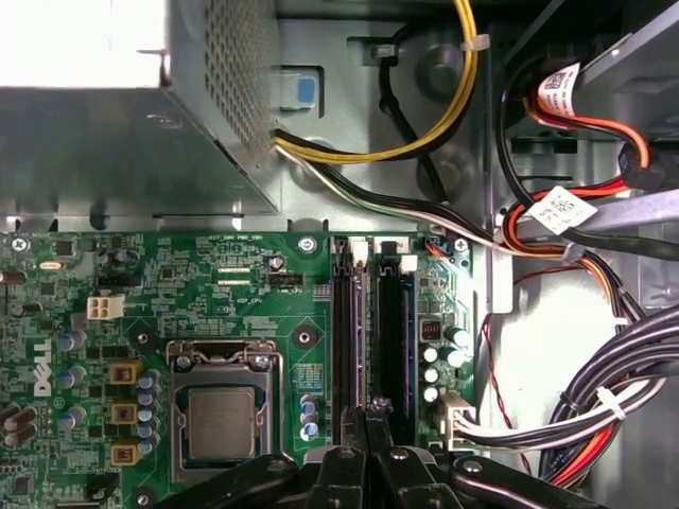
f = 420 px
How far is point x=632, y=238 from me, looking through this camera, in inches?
Maybe 5 in.

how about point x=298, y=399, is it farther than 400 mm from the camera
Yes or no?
No

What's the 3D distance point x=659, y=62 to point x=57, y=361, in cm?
My estimate is 26 cm.

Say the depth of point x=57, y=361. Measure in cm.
It's 19 cm away.

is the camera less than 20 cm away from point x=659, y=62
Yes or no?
Yes

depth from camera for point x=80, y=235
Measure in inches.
8 in or so.

